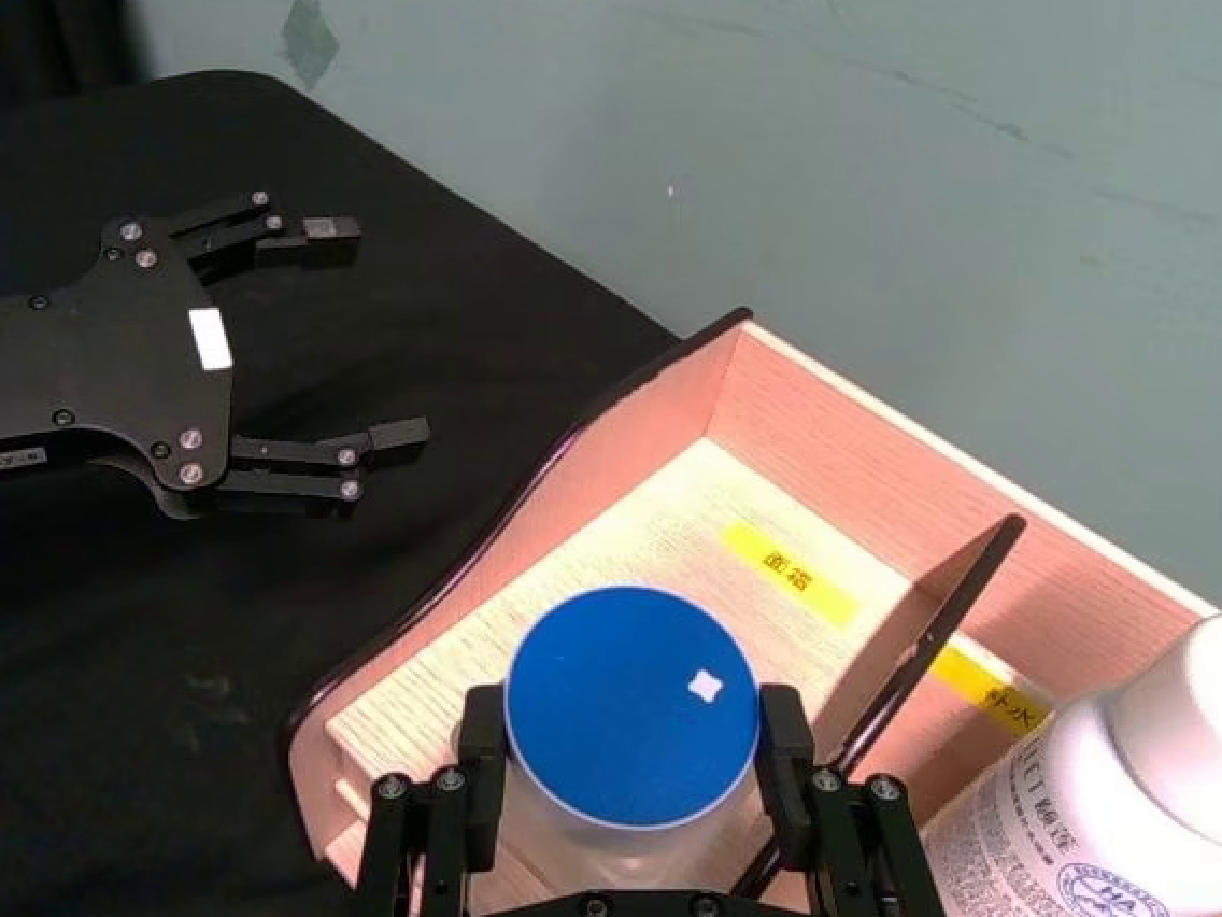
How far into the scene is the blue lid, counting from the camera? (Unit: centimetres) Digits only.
15.8
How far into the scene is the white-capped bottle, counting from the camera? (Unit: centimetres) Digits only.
15.6
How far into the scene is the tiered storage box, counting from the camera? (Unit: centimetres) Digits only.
25.4
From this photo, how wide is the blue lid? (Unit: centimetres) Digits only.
4.8
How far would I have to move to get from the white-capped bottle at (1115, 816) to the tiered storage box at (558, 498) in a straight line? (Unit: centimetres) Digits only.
15.5
